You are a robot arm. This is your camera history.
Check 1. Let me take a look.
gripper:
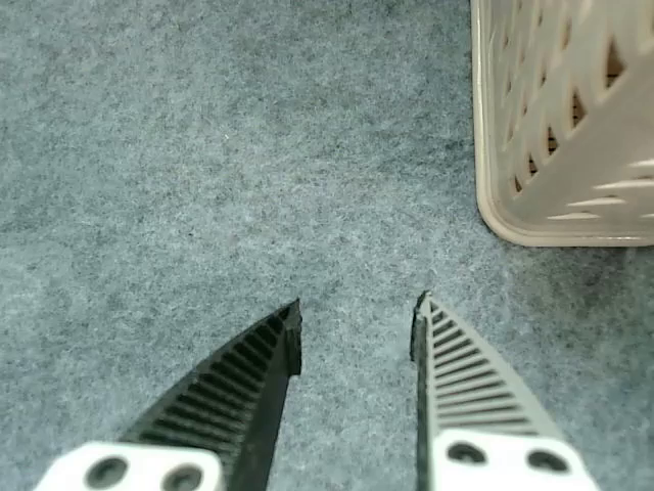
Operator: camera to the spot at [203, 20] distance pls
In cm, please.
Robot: 20.6
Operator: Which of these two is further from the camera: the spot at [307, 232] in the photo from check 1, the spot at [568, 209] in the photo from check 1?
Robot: spot at [307, 232] in the photo from check 1
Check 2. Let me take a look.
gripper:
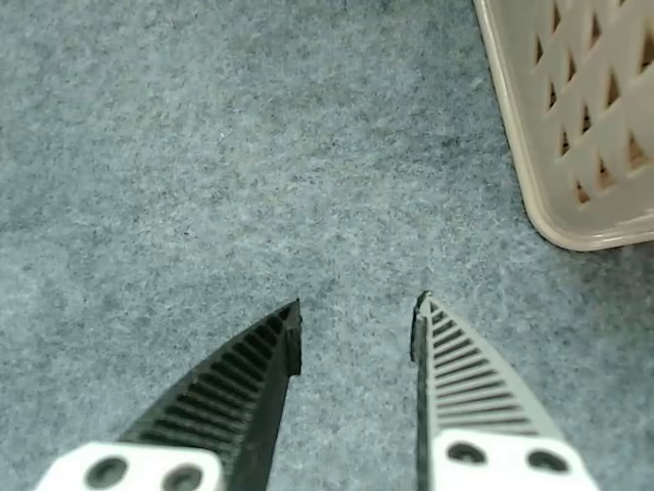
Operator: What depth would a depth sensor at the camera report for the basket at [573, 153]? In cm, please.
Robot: 14.0
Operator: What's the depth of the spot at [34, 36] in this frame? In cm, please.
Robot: 21.3
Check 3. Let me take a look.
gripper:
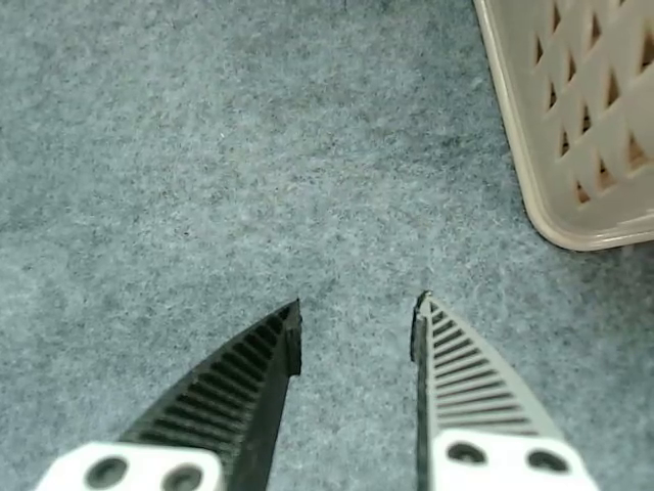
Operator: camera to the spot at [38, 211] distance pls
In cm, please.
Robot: 19.6
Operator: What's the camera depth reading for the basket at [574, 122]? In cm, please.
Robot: 13.6
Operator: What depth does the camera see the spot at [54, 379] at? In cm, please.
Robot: 18.1
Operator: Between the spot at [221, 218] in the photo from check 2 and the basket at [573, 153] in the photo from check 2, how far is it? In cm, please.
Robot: 12.6
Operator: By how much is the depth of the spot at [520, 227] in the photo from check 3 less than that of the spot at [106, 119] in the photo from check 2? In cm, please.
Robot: 2.9
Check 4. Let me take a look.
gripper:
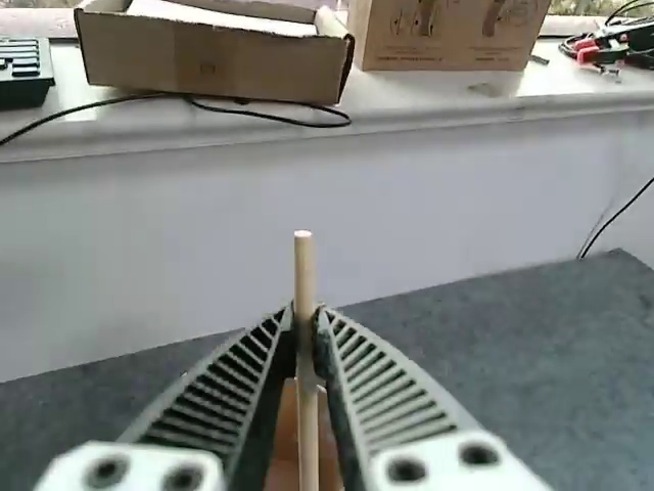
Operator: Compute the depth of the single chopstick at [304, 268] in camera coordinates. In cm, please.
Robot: 13.2
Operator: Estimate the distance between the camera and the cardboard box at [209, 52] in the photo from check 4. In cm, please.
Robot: 33.6
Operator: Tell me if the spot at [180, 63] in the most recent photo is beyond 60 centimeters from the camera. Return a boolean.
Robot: false
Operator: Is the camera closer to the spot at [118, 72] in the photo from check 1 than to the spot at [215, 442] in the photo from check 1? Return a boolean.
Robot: false
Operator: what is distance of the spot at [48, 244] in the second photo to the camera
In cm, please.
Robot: 19.2
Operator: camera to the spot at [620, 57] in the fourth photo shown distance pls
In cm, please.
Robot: 55.2
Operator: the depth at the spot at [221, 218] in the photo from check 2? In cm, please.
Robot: 18.5
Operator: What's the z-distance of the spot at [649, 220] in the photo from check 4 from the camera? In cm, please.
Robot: 68.4
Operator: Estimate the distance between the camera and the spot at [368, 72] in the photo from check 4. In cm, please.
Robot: 45.6
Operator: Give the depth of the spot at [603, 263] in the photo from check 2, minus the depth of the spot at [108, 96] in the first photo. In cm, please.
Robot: -3.8
